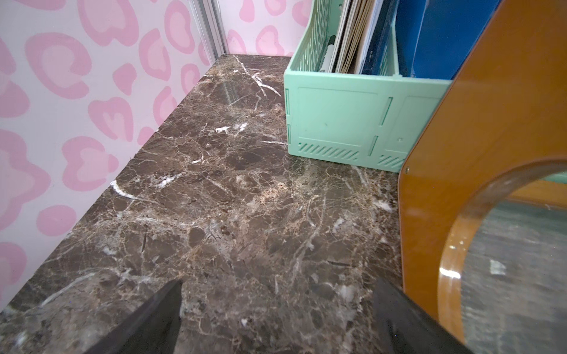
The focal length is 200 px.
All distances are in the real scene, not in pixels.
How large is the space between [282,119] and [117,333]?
9.56 inches

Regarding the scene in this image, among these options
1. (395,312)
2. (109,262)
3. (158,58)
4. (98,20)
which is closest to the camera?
(395,312)

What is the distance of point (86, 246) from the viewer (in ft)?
0.614

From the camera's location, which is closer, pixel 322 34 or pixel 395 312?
pixel 395 312

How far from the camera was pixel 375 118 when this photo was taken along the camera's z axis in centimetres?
16.8

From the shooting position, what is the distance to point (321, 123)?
186mm

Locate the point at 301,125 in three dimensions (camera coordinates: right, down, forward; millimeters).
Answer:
(17, -47, 194)

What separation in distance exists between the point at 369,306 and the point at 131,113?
374 millimetres

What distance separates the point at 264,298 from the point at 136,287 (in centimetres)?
10.8

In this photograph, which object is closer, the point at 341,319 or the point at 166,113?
the point at 341,319

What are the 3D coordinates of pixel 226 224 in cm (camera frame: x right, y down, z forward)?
(-5.4, 4.3, 18.8)

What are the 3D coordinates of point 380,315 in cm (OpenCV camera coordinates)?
(4.3, 5.7, 9.0)

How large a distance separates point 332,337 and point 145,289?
0.489 ft

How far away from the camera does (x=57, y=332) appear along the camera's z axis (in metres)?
0.148

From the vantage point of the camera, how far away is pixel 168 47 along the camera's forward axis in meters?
0.333

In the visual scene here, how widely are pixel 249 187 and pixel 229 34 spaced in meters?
0.358

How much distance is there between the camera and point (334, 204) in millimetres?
192

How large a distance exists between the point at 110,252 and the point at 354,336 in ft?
0.711

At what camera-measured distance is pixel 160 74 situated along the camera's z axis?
12.96 inches

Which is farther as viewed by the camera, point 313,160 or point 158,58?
point 158,58

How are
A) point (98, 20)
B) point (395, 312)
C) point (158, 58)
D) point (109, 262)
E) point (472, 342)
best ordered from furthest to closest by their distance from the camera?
point (158, 58)
point (98, 20)
point (109, 262)
point (472, 342)
point (395, 312)

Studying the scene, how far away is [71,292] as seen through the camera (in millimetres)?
164

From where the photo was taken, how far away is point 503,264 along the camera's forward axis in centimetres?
15.3
